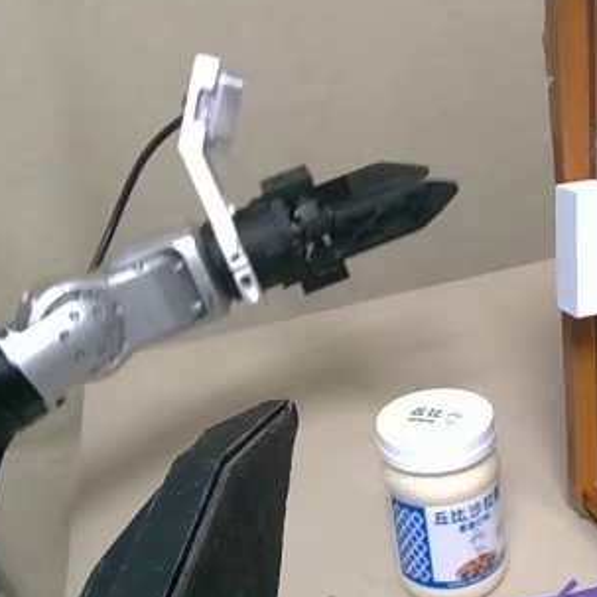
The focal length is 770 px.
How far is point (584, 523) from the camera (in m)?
0.408
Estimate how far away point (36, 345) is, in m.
0.364
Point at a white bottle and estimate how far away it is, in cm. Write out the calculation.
Location: (436, 432)
Endpoints: (391, 502), (497, 491)
Apparent span = sqrt((497 - 391)^2 + (502 - 491)^2) = 107 px
True span ≈ 4.7 cm
Distance = focal length * true span / apparent span = 770 * 4.7 / 107 = 33.8 cm
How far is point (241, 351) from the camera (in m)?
0.637
